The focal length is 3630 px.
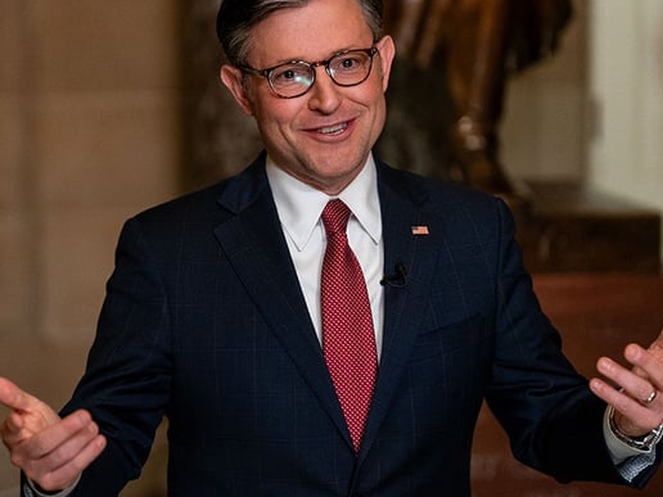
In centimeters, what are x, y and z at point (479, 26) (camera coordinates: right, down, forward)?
(43, -65, 1062)

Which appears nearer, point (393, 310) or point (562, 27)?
point (393, 310)

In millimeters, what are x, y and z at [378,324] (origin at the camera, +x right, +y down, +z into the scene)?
(72, 116, 5544)

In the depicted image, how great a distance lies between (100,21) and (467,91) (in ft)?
9.48

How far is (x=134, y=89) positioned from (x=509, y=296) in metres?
7.80

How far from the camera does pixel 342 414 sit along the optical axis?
17.6 ft

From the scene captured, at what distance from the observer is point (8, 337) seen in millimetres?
13575

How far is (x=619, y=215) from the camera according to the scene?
34.8ft

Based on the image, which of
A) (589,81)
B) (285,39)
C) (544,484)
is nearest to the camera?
(285,39)

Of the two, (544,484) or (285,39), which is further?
(544,484)

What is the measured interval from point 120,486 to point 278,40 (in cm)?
69

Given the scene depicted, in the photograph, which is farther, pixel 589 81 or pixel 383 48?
pixel 589 81

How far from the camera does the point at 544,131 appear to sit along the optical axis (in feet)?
43.8

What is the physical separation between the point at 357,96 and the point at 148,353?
0.52m

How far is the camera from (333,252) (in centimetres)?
554

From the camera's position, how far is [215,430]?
18.0ft

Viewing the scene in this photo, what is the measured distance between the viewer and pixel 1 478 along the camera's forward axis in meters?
13.5

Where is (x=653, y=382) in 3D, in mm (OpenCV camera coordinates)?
(426, 177, 4803)

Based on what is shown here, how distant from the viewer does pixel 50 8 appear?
13.2 meters

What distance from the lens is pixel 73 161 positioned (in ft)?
44.3

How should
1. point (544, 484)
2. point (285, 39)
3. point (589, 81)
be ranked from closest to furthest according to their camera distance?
1. point (285, 39)
2. point (544, 484)
3. point (589, 81)

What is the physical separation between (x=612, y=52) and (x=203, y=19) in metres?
1.47

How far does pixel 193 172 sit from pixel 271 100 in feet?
25.8
